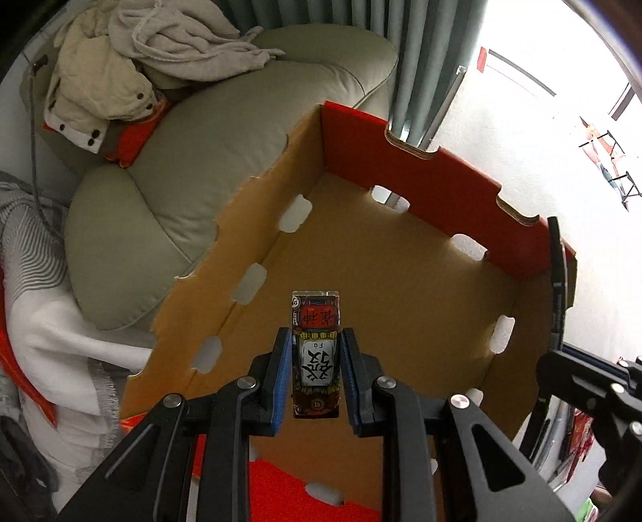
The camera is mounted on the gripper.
<question>Pixel (253, 335) closer than 14 cm to the lens?
Options: Yes | No</question>
<answer>No</answer>
<question>How much more remote from the camera is pixel (146, 168) than pixel (381, 165)?
Options: 23.1 cm | 4.0 cm | 7.2 cm | 12.9 cm</question>
<answer>23.1 cm</answer>
<question>please estimate depth for pixel (176, 264)
Options: 19.7 cm | 10.9 cm | 64.2 cm | 35.6 cm</question>
<answer>35.6 cm</answer>
<question>the depth at pixel (337, 153)?
Options: 30.6 cm | 8.0 cm | 12.5 cm | 19.6 cm</question>
<answer>19.6 cm</answer>
